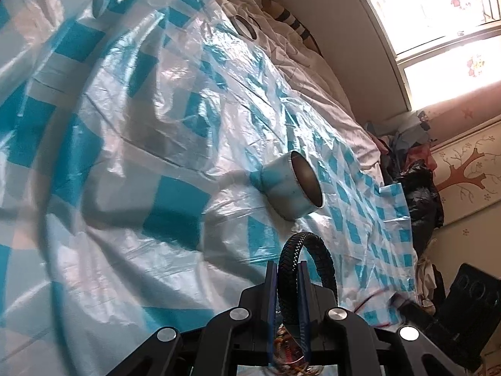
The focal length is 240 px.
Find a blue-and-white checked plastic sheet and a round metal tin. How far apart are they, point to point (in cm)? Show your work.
Blue-and-white checked plastic sheet: pixel (133, 151), depth ≈ 15.6 cm
Round metal tin: pixel (291, 186), depth ≈ 31.0 cm
Difference across the image ≈ 13.1 cm
Depth difference = 31.0 − 15.6 = 15.4 cm
Distance = √(difference across the image² + depth difference²) = √(13.1² + 15.4²) = 20.2 cm
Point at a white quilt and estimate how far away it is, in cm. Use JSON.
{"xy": [316, 75], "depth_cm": 87.4}
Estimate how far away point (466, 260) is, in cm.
131.1
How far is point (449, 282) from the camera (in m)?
1.330
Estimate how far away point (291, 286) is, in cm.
11.1
